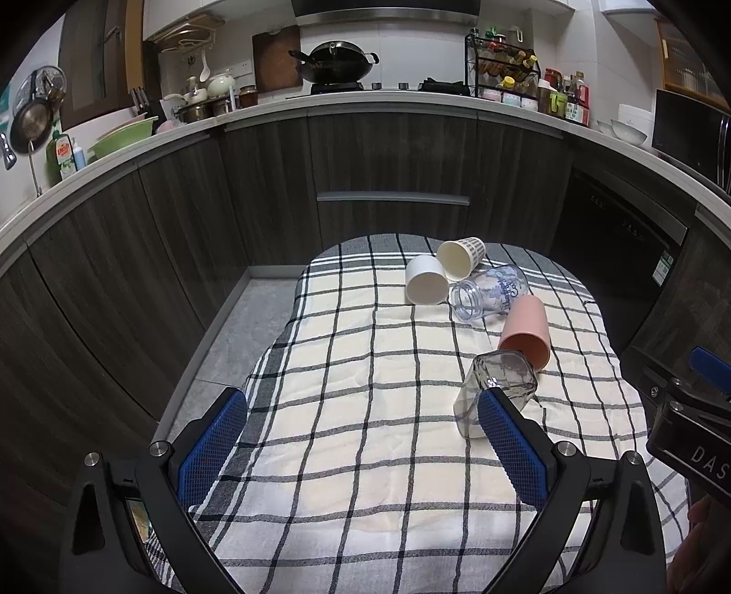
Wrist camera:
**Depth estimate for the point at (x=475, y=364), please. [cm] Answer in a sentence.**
Looking through the camera, the point at (x=475, y=364) is about 24.7 cm away.

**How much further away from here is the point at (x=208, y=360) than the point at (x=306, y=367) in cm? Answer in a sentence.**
The range offset of the point at (x=208, y=360) beyond the point at (x=306, y=367) is 60.3 cm.

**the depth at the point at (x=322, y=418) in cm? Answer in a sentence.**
The distance between the lens and the point at (x=322, y=418) is 30.5 cm.

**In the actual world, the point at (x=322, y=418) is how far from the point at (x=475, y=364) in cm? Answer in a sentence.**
Between the point at (x=322, y=418) and the point at (x=475, y=364), the distance is 18.0 cm.

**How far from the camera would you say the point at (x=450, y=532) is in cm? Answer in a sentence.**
Seen from the camera, the point at (x=450, y=532) lies at a depth of 19.7 cm.

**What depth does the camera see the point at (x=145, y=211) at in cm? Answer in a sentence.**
Seen from the camera, the point at (x=145, y=211) lies at a depth of 58.0 cm.

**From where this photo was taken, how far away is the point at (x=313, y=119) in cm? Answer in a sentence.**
The distance from the camera to the point at (x=313, y=119) is 80.6 cm.

